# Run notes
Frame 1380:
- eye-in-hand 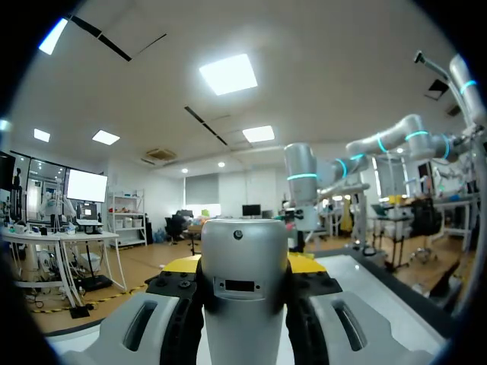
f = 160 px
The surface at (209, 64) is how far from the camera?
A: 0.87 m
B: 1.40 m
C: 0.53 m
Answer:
B
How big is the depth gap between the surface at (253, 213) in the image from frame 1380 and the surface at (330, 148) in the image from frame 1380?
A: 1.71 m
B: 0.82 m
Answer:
B
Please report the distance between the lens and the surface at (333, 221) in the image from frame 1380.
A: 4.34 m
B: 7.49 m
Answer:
A
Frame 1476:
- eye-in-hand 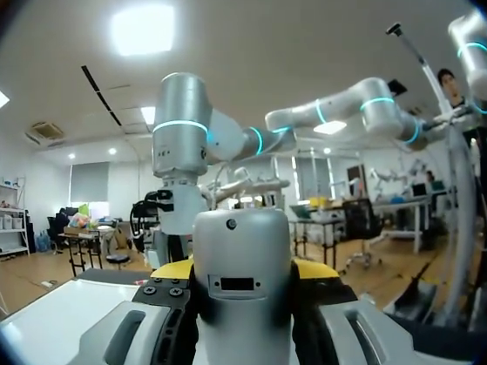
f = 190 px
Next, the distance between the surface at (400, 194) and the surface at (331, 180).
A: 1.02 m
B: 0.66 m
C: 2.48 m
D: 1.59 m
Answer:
C
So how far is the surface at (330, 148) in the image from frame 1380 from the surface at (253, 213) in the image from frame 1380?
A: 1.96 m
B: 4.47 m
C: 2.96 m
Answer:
C
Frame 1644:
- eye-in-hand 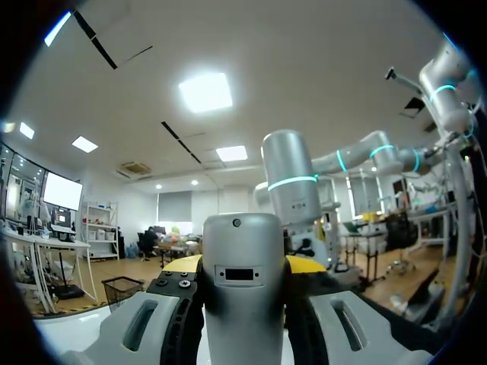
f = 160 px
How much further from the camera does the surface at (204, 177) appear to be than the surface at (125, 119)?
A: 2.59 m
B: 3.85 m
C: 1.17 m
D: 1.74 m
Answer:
A
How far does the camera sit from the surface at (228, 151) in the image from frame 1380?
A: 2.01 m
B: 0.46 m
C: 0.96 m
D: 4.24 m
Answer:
D
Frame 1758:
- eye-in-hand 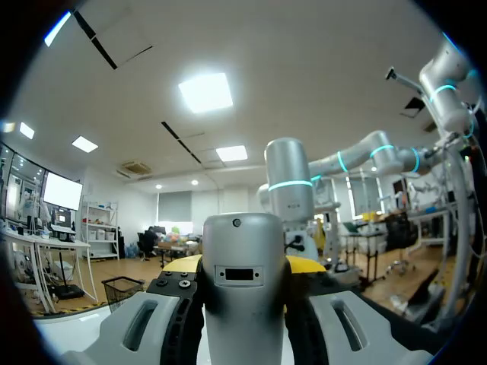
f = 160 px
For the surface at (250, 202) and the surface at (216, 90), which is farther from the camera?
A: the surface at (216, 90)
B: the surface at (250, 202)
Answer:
B
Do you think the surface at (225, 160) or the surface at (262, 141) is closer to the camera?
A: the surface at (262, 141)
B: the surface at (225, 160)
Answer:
A
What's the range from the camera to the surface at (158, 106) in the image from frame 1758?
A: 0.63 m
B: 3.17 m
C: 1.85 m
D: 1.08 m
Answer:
C
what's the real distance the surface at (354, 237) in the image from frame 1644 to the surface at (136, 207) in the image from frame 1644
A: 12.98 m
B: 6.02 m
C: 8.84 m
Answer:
B
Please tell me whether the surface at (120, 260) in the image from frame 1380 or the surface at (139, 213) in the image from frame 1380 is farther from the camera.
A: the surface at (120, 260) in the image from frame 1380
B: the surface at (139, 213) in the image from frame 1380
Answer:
B
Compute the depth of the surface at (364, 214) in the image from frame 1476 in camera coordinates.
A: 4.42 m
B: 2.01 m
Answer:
B
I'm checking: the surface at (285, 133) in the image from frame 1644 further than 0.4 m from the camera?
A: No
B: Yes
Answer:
A
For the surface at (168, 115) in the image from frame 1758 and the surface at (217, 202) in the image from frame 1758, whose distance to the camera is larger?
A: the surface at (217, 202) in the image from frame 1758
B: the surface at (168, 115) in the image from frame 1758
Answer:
A
